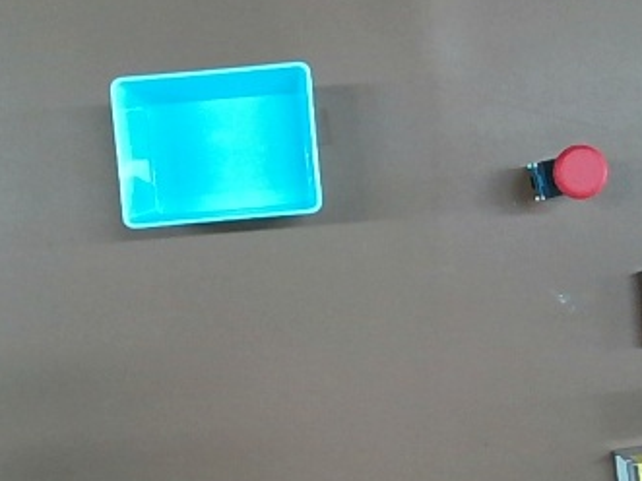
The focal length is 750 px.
### Could you check if the spot at pixel (264, 20) is closer to the camera than 0.3 m? Yes or no?
no

### please estimate depth for the cyan box at pixel (216, 146)
(Unit: metres)
approx. 0.608 m

### Estimate the distance from the camera to the spot at pixel (429, 406). (Unit: metres)
approx. 0.612 m

### Report the depth value at the red button at pixel (578, 173). (Unit: metres)
approx. 0.531 m

### Depth of the spot at pixel (582, 286) from the viewer, in metres?
approx. 0.610 m

